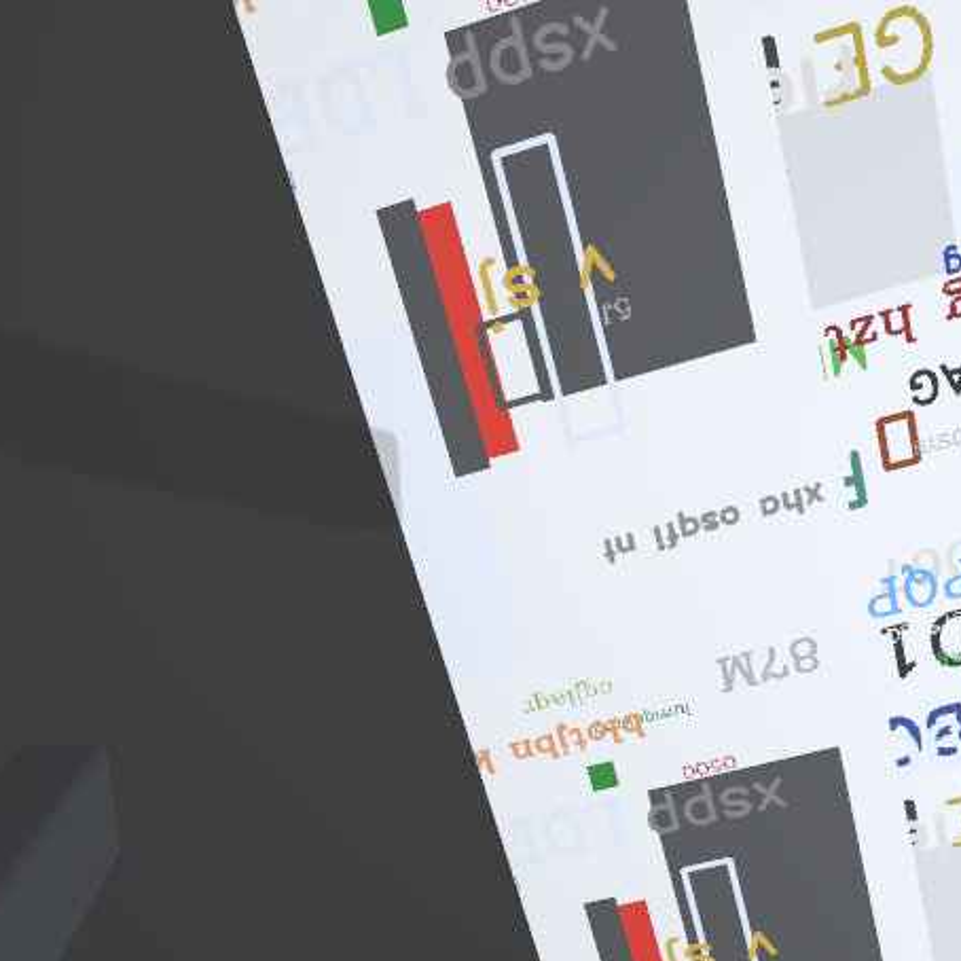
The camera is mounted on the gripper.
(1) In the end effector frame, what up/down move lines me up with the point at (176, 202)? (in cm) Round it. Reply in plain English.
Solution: On the wrist cam picture, the point at (176, 202) is away from where the fingers aim, vertically, by 7 cm up.
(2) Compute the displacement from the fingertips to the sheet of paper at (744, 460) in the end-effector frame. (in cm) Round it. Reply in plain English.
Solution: To bring the fingertips to the sheet of paper, the gripper must move 4 cm right, 2 cm up and 6 cm forward.
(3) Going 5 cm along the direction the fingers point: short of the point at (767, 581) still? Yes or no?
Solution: yes
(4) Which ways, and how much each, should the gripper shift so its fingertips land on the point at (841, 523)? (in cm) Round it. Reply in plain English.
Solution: Relative to the jaws and in their own frame, the point at (841, 523) is 5 cm right, 1 cm up and 6 cm forward.
